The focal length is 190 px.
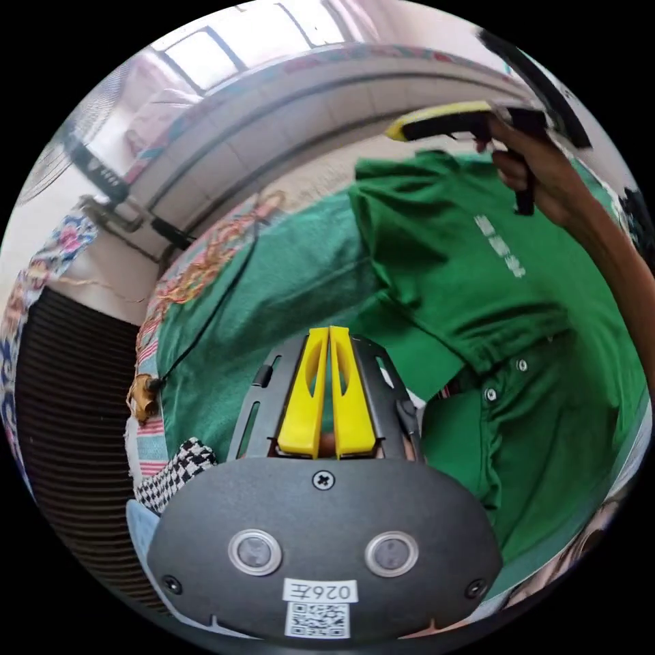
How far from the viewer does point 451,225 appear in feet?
0.657

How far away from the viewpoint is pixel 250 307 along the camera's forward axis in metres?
0.269

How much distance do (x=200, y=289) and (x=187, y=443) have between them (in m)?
0.266

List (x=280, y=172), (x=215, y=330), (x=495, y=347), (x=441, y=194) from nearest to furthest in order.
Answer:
1. (x=495, y=347)
2. (x=441, y=194)
3. (x=215, y=330)
4. (x=280, y=172)

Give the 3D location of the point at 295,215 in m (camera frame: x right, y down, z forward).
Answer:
(-0.060, -0.207, 0.301)

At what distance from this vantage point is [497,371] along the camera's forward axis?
0.478ft

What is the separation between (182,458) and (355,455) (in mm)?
276

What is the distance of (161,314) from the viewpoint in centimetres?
36.1

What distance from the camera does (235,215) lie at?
396 millimetres

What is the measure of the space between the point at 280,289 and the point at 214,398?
0.201m

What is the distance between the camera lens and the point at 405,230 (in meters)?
0.213

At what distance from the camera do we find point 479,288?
175mm

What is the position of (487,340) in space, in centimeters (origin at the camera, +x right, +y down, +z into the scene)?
(16.3, 0.8, 15.9)

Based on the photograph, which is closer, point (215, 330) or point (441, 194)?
point (441, 194)

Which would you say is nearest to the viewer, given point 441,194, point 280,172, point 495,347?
point 495,347

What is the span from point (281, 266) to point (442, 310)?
0.221m

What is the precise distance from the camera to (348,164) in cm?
32.6

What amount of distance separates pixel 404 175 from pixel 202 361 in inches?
17.47

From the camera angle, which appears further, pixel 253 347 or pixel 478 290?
pixel 253 347

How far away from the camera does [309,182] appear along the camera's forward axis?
343 mm

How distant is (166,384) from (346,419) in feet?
1.347

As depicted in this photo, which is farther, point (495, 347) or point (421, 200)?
point (421, 200)

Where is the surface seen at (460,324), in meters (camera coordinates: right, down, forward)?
(0.139, -0.009, 0.176)
